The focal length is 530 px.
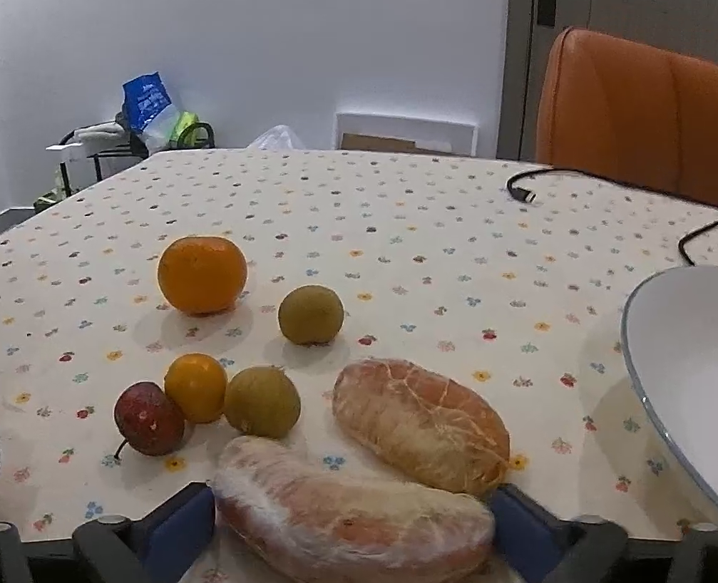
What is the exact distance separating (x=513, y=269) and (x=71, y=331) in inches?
9.54

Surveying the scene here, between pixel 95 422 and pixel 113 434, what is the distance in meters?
0.011

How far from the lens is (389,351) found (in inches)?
9.05

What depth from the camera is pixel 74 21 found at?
1775 mm

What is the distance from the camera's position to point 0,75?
1.980m

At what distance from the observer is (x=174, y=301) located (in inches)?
9.70

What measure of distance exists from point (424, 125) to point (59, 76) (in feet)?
5.165

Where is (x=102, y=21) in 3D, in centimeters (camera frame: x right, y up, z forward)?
(-100.2, 111.6, 175.5)

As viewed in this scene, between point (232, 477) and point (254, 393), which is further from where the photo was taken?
point (254, 393)

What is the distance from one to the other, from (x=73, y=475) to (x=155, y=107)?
72.90 inches

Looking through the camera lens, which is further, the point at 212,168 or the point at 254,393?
the point at 212,168

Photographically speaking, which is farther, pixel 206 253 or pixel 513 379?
pixel 206 253

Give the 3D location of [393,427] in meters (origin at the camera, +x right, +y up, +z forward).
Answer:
(0.012, -0.045, 0.173)

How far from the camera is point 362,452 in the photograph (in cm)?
17.8

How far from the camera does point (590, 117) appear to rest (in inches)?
20.44

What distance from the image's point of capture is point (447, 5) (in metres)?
1.461

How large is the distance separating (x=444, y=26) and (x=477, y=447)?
1.615 meters

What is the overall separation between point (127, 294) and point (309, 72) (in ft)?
5.209

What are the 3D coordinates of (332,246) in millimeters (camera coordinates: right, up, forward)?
(-16, 27, 322)

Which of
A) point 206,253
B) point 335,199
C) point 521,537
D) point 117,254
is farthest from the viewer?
point 335,199

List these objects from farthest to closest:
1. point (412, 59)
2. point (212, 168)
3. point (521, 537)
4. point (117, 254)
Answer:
1. point (412, 59)
2. point (212, 168)
3. point (117, 254)
4. point (521, 537)

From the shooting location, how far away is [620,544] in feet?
0.250

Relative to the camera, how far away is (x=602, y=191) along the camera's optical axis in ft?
1.439
